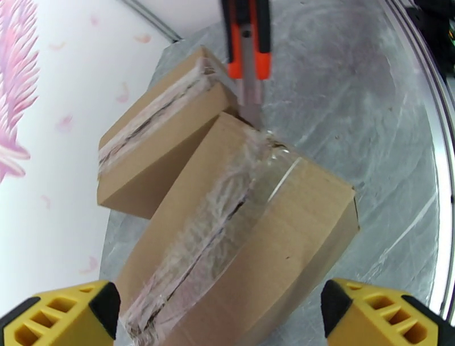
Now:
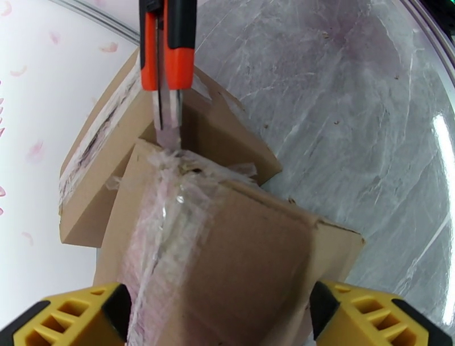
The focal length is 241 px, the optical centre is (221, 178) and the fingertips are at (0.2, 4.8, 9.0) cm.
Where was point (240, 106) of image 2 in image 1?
[263, 113]
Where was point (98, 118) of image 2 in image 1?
[152, 105]
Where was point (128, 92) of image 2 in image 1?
[187, 90]
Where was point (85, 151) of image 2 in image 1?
[135, 130]
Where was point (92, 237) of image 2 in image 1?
[131, 202]
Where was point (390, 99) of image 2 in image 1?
[382, 125]
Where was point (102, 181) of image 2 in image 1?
[159, 154]
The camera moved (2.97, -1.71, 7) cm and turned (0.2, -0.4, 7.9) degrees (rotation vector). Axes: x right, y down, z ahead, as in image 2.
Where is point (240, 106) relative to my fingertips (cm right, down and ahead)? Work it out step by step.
Match in image 1: (263, 113)
Lens distortion: small
With the camera's turn undone = (263, 113) rotated by (-0.2, 0.4, -7.9) degrees = (255, 109)
Parallax in x = 255 - 240 = 15 px
Pixels from centre = 255 - 221 = 34 px
Depth = (focal length * move right - pixels from centre * move ahead) / parallax = (241 * 2.97 - 34 * 7) / 15 = (715.77 - 238) / 15 = 477.77 / 15 = 31.9 cm
Right of the camera: about 2.6 cm
Down from the camera: about -9.8 cm
Offset = (right, down, depth) - fingertips = (2.6, -9.8, 31.9) - (0.2, 4.8, 9.0) = (2.4, -14.6, 22.9) cm
Between the fingers? no
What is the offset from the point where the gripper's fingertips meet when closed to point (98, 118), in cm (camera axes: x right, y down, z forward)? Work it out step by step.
Match in image 1: (152, 105)
Lens distortion: too large to triangulate
Estimated depth: about 21.9 cm
Right of the camera: about -12.8 cm
Down from the camera: about -6.2 cm
Offset = (right, down, depth) - fingertips = (-12.8, -6.2, 21.9) - (0.2, 4.8, 9.0) = (-13.0, -11.0, 12.9) cm
Between the fingers? no
